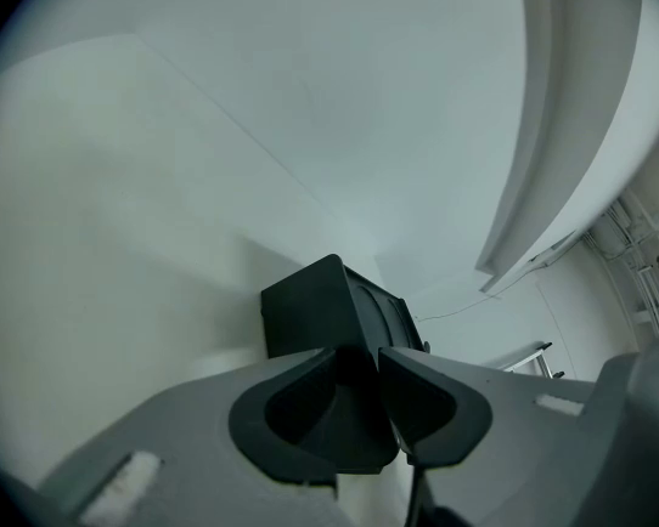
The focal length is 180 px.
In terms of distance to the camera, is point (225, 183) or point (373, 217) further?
point (373, 217)

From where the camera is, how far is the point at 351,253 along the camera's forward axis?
452 mm

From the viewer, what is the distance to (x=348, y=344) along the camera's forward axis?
0.101 meters

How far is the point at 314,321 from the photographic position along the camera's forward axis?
0.114 m

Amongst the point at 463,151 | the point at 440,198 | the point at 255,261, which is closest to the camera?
the point at 255,261

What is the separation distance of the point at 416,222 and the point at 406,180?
20.1 cm

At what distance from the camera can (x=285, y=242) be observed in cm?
22.1

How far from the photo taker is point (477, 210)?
1.756ft

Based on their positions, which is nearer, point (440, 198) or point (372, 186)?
point (372, 186)

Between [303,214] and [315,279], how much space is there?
0.678 ft

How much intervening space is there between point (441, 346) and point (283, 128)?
2.214m

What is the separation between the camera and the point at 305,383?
7.1 centimetres

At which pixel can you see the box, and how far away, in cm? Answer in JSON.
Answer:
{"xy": [309, 306], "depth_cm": 11.8}

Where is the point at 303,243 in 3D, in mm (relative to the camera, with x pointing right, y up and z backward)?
(-37, 28, -259)

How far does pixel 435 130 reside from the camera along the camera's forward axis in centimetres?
27.6

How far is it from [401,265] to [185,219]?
841 mm

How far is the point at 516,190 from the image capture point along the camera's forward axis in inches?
17.91

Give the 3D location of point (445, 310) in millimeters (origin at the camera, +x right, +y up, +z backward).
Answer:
(1259, -521, -1740)
